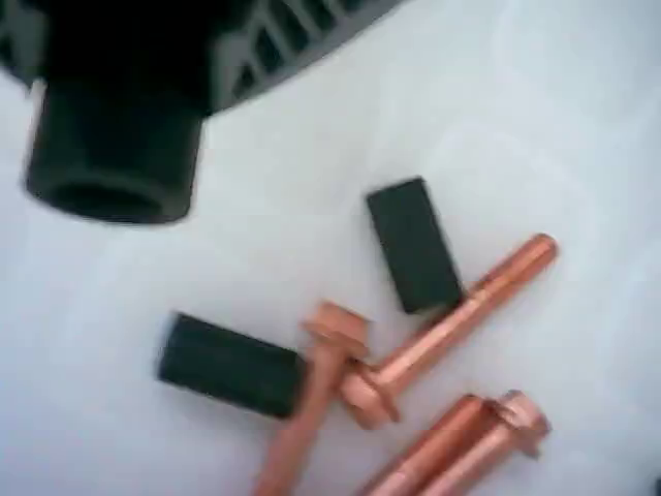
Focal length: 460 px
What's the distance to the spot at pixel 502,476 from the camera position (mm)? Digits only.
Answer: 271
